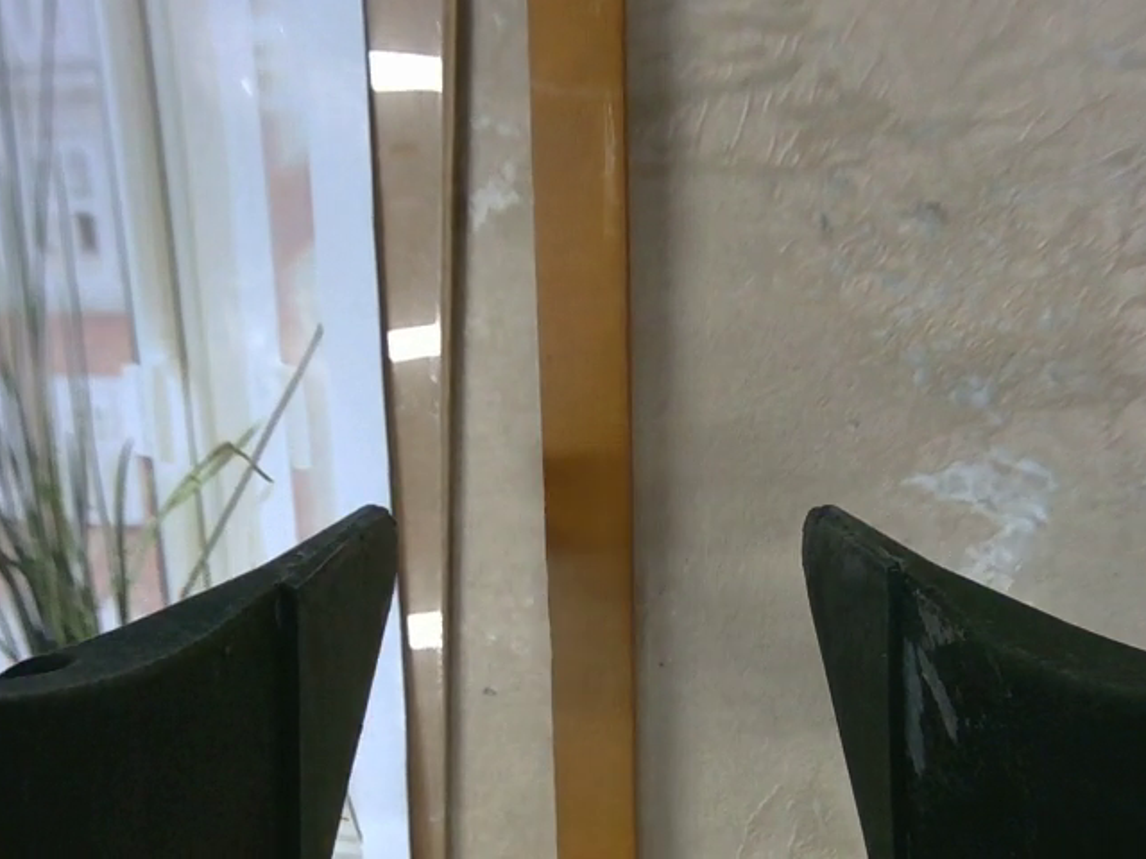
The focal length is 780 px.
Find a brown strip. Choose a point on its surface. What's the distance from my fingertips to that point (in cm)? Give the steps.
Where the fingertips would meet: at (598, 522), depth ≈ 15.0 cm
Brown strip: at (579, 616), depth ≈ 18.1 cm
Forward = object depth - fingertip depth = 18.1 - 15.0 = 3.1 cm
Right of the fingertips ≈ -0.5 cm
Down from the fingertips ≈ 2.5 cm
Straight-line distance = sqrt(forward^2 + right^2 + down^2) = sqrt(3.1^2 + (-0.5)^2 + 2.5^2) = 4.0 cm
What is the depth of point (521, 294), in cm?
18.6
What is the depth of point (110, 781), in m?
0.064
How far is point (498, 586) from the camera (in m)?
0.201
